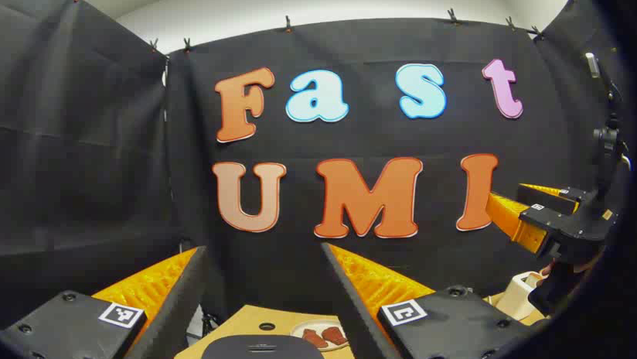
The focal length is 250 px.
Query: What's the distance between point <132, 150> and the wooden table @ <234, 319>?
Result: ~33.5 inches
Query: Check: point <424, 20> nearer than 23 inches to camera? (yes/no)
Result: no
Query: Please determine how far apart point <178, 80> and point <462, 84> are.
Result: ~50.9 inches
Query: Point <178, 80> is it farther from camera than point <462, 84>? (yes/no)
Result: yes
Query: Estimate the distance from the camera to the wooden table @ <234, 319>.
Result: ~29.9 inches
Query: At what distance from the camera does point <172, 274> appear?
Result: ~4.5 inches
